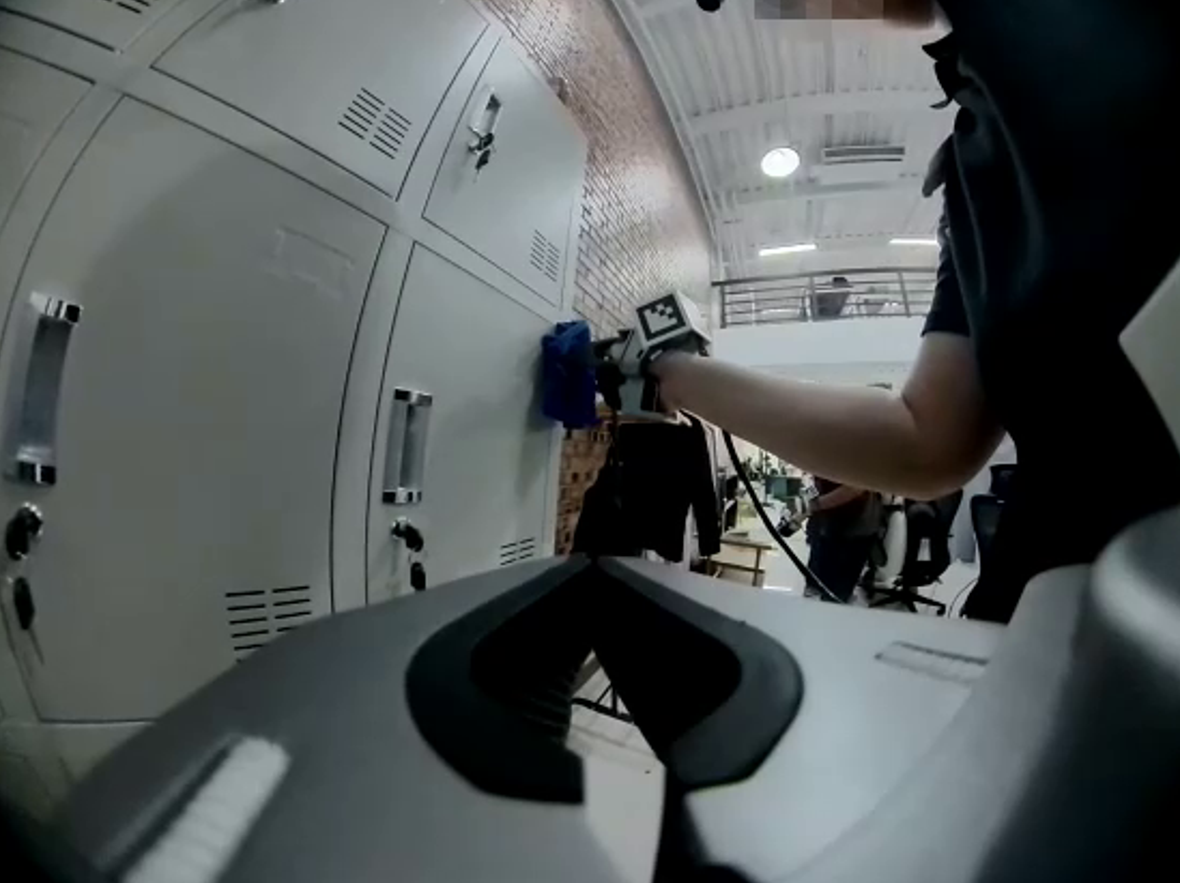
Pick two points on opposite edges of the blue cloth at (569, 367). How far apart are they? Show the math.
Physical size ≈ 15.3 cm
Edges: (569, 323), (569, 428)
Apparent size = 428 − 323 = 105 px
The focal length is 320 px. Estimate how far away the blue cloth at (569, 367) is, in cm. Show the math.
Depth = focal length × physical size / apparent size = 320 × 15.3 / 105 = 46.6 cm
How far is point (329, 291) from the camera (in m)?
0.212
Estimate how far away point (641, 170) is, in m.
2.226
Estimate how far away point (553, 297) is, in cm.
48.9
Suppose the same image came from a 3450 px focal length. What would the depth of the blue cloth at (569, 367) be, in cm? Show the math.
Depth = focal length × physical size / apparent size = 3450 × 15.3 / 105 = 502.7 cm
